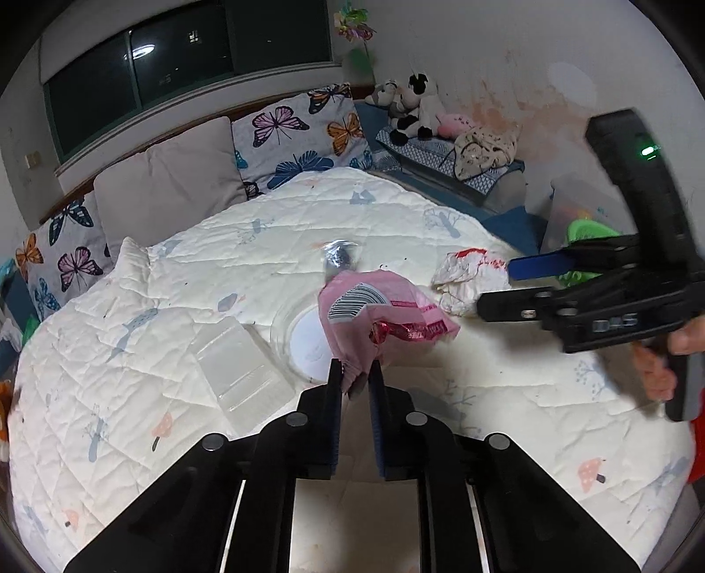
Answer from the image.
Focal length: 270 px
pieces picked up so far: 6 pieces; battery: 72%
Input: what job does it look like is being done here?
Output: it looks like trash is being picked up off the bed.
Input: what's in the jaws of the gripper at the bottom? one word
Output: wrapper
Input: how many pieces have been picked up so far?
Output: 6 pieces have been picked up so far.
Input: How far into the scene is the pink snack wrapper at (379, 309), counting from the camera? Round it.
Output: 0.14 m
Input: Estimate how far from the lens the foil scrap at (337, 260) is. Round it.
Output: 0.27 m
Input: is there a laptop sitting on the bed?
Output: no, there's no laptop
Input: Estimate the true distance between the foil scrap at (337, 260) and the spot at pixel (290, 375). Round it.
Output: 0.13 m
